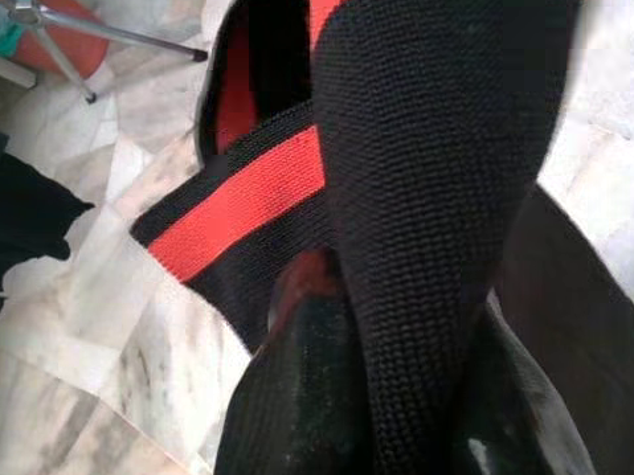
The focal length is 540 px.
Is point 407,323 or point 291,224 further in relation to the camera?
point 291,224

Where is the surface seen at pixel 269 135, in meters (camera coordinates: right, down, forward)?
(-0.009, -0.021, 0.107)

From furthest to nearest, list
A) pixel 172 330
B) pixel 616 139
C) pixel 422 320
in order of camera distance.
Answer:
pixel 172 330
pixel 616 139
pixel 422 320

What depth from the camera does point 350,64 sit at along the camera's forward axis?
63 mm

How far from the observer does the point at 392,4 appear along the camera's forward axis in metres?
0.061

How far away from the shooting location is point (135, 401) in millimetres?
1110

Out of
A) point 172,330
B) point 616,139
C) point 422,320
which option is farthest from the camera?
point 172,330

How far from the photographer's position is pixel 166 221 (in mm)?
116

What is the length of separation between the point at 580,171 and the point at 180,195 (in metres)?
0.754

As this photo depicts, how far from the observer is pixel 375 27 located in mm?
61

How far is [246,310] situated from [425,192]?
0.068 metres

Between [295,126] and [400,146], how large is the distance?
0.162 feet

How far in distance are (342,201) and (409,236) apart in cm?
1.0

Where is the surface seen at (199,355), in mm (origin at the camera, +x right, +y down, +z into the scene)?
(-228, 229, 1044)

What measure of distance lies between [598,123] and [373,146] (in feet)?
2.653

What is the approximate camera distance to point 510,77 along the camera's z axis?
6.0 cm

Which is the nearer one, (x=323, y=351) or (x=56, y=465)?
(x=323, y=351)

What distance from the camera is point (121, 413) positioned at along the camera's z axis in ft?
3.688

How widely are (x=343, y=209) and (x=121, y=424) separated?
1.198 metres

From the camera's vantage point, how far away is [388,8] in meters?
0.061

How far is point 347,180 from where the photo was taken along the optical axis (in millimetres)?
62

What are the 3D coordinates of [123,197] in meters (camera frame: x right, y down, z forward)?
(-0.447, -0.093, 1.249)

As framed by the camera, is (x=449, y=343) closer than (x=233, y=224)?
Yes
